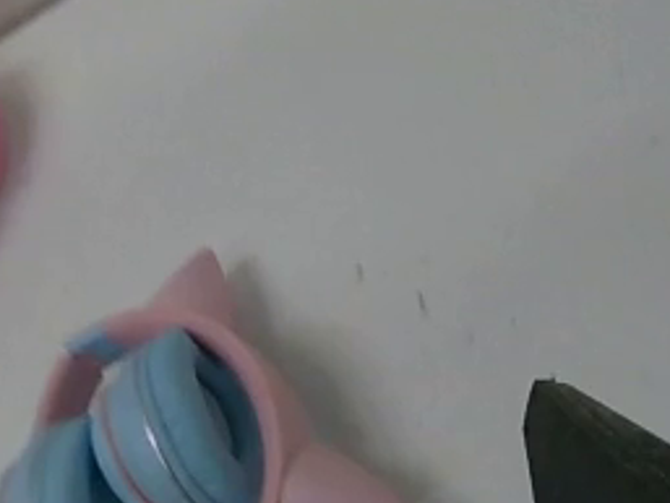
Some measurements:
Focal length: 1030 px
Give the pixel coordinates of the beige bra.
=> Beige bra not found
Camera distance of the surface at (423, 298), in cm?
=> Approx. 46.1 cm
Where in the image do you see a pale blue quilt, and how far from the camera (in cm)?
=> No pale blue quilt visible
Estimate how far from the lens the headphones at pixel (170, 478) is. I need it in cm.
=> Approx. 39.4 cm
